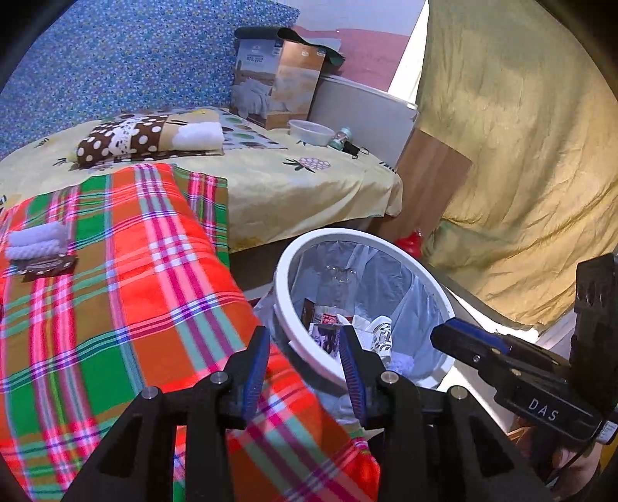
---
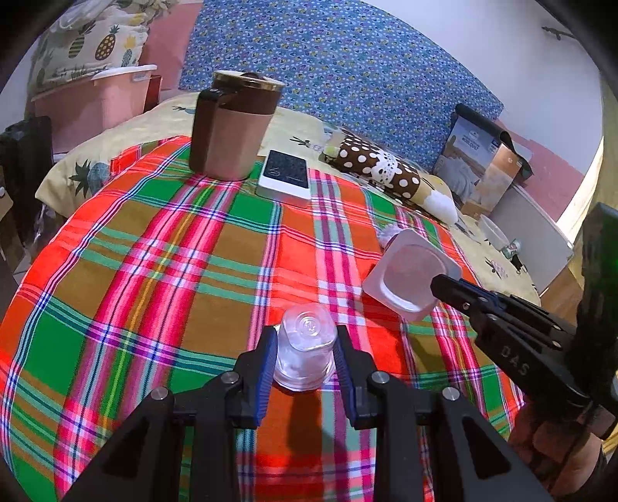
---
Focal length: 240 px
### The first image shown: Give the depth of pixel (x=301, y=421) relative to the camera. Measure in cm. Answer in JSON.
{"answer_cm": 14.4}

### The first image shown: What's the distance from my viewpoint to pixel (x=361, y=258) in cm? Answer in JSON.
{"answer_cm": 36.9}

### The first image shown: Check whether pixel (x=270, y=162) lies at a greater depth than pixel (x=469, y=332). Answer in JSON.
{"answer": true}

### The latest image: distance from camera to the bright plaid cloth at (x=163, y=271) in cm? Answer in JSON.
{"answer_cm": 15.4}

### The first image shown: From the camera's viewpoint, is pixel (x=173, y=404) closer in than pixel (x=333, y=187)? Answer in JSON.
{"answer": true}

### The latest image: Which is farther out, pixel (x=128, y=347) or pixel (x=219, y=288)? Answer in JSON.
{"answer": "pixel (x=219, y=288)"}

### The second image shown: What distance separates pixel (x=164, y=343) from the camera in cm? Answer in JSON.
{"answer_cm": 12.4}

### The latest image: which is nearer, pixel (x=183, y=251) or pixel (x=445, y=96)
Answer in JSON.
{"answer": "pixel (x=183, y=251)"}

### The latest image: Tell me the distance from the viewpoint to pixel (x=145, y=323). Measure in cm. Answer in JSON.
{"answer_cm": 12.4}

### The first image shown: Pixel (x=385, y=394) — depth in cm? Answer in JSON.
{"answer_cm": 7.2}

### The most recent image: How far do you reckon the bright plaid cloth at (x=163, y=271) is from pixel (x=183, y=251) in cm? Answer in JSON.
{"answer_cm": 2.6}

